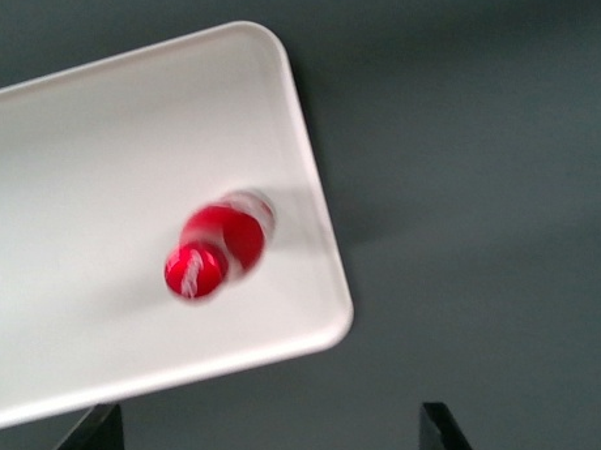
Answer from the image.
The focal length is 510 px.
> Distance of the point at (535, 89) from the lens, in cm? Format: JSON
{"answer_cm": 38.8}
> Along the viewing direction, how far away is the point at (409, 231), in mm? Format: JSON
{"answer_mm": 403}
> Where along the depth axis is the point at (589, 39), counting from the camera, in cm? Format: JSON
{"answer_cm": 38.3}
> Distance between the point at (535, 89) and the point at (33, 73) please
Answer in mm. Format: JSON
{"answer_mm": 385}
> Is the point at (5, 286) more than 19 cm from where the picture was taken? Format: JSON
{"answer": true}
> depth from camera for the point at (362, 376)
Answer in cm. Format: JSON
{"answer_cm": 42.0}
